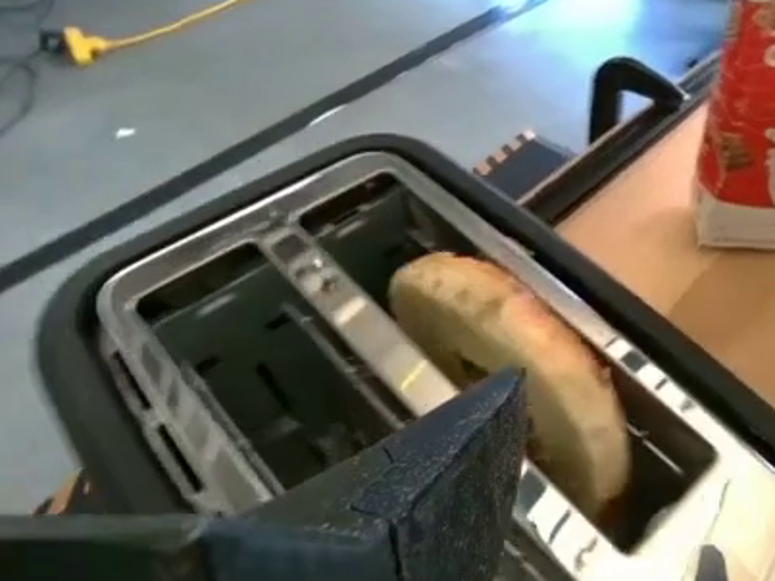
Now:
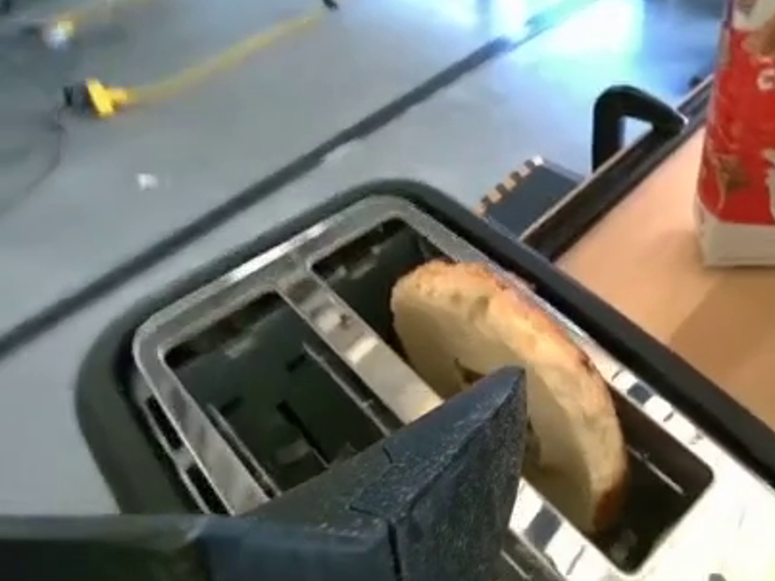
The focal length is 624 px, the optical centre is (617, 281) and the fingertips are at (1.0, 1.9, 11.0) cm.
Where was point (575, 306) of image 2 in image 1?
[574, 275]
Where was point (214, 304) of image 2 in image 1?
[189, 258]
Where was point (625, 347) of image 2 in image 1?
[624, 318]
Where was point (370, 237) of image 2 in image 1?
[357, 193]
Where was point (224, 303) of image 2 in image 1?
[200, 256]
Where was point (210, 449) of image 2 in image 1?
[183, 408]
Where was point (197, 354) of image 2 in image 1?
[171, 309]
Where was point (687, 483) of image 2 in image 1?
[686, 463]
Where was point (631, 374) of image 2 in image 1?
[626, 342]
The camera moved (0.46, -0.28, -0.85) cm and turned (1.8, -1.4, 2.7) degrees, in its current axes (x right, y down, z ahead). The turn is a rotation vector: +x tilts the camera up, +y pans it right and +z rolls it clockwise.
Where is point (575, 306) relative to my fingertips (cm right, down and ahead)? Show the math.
In image 1: (574, 275)
Lens distortion: small, but the shift is too small to rely on once the turn is undone
Depth by eye ≈ 19.2 cm
Right of the camera = (x − centre x) × depth / focal length = (575 − 617) × 19.2 / 624 = -1.3 cm
Down from the camera = (y − centre y) × depth / focal length = (306 − 281) × 19.2 / 624 = 0.8 cm
Offset = (right, down, depth) − fingertips = (-1.3, 0.8, 19.2) − (1.0, 1.9, 11.0) = (-2.3, -1.1, 8.2) cm
Between the fingers? no
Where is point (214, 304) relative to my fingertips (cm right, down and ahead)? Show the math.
In image 1: (189, 258)
Lens distortion: small
Corrected for the turn = (189, 258) rotated by (-1.8, 1.4, -2.7) degrees = (211, 297)
Shift in y = 297 − 304 = -7 px, too small to triangulate
Depth by eye ≈ 19.1 cm
Right of the camera ≈ -12.5 cm
Down from the camera ≈ 0.7 cm
Offset = (right, down, depth) − fingertips = (-12.5, 0.7, 19.1) − (1.0, 1.9, 11.0) = (-13.5, -1.2, 8.1) cm
Between the fingers? no
